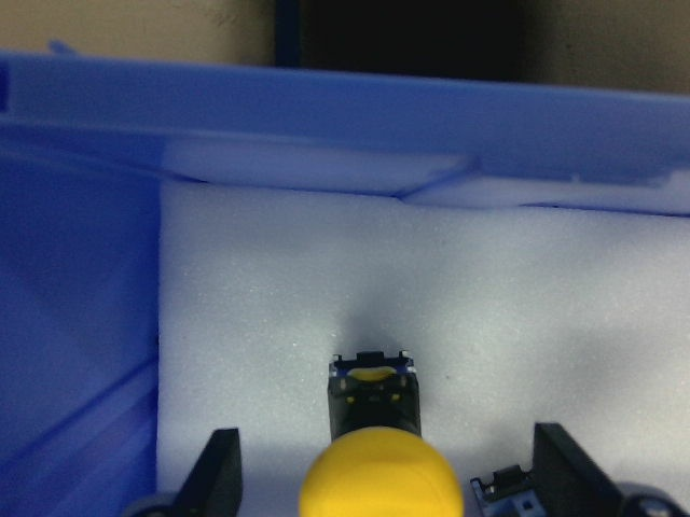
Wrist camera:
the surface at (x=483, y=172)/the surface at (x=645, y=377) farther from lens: The surface at (x=645, y=377).
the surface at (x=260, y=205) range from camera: 19 cm.
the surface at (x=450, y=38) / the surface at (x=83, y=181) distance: 16 cm.
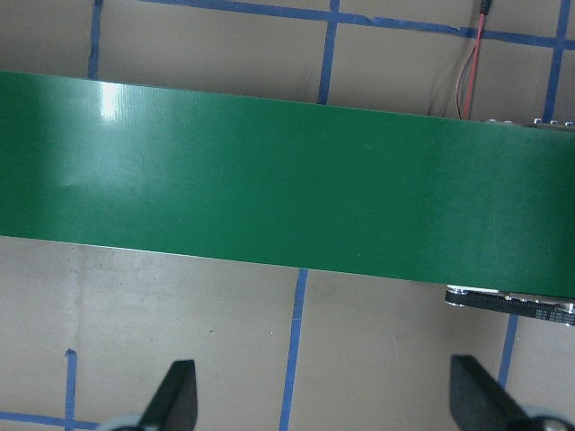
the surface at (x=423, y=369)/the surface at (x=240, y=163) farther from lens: The surface at (x=423, y=369).
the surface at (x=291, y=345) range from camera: 47 cm.
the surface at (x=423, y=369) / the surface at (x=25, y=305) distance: 45 cm.
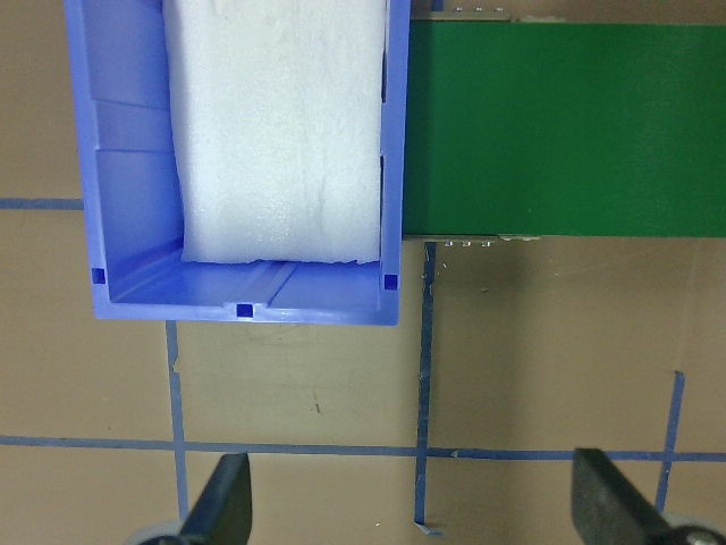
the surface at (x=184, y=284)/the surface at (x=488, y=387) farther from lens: The surface at (x=488, y=387).
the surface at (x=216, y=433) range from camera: 52 cm.
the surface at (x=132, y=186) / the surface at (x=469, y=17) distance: 26 cm.
